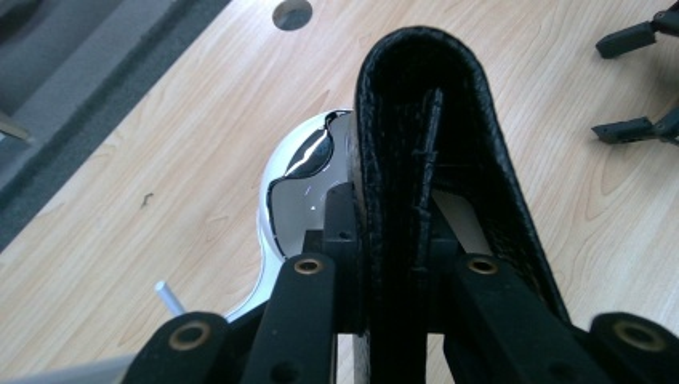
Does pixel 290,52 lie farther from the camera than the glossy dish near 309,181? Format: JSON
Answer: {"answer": true}
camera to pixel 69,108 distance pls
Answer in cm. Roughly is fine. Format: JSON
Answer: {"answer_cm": 120}
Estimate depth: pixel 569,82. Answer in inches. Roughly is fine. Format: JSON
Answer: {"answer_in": 13}
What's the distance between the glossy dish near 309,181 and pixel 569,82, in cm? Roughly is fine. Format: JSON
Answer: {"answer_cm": 29}
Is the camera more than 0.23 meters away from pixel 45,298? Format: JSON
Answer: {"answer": true}
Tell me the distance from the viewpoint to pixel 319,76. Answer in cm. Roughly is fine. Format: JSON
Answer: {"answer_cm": 38}
